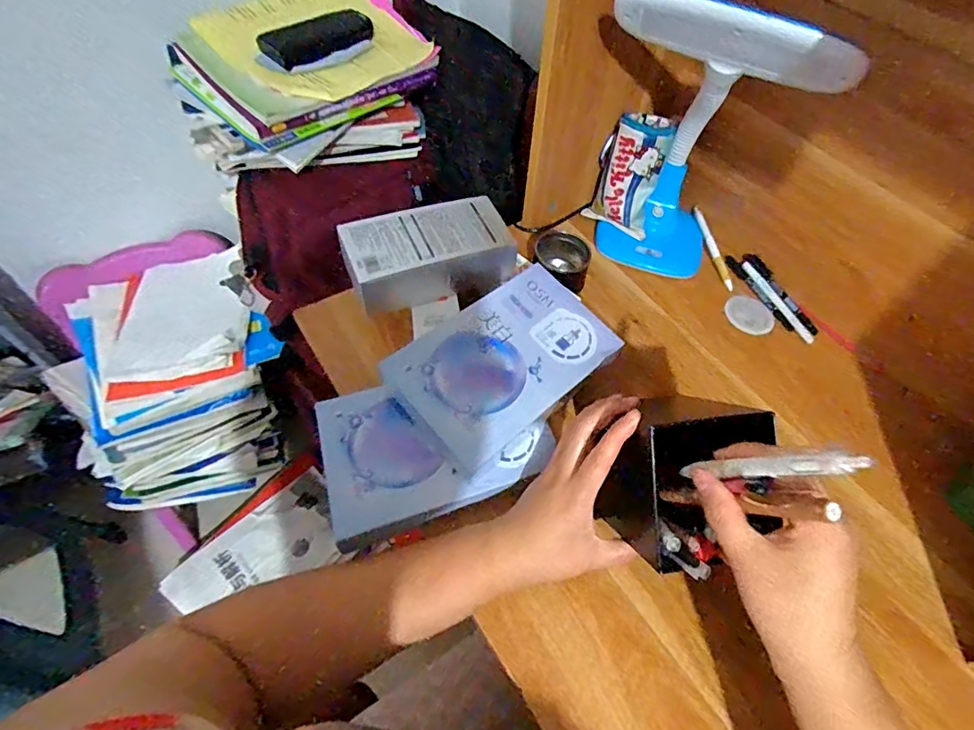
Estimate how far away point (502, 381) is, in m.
0.477
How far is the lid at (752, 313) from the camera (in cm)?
66.4
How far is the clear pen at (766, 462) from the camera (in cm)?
29.0
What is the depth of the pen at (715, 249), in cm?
71.4
